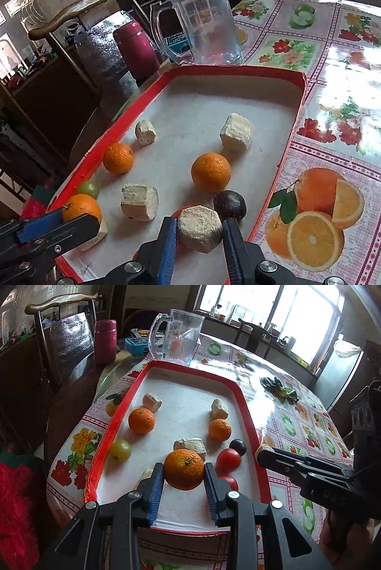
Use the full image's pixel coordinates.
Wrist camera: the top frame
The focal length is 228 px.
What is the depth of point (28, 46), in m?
0.893
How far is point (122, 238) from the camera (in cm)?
19.8
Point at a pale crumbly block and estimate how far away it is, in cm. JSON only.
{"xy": [201, 233], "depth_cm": 11.4}
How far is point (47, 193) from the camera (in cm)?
60.3
